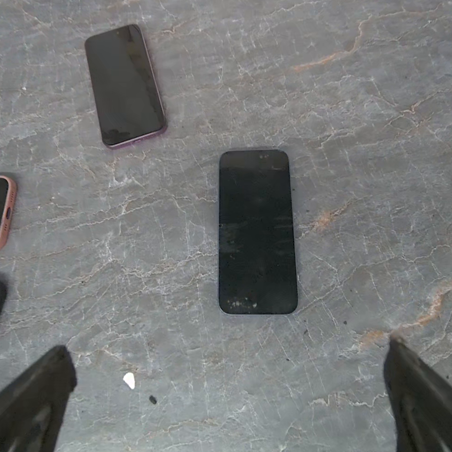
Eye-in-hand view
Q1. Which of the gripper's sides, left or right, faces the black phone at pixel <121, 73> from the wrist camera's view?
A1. left

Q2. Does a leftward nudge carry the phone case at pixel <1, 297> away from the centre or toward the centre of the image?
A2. away from the centre

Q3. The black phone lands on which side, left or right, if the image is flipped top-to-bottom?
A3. left

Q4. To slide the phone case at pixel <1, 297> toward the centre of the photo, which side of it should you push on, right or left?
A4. left

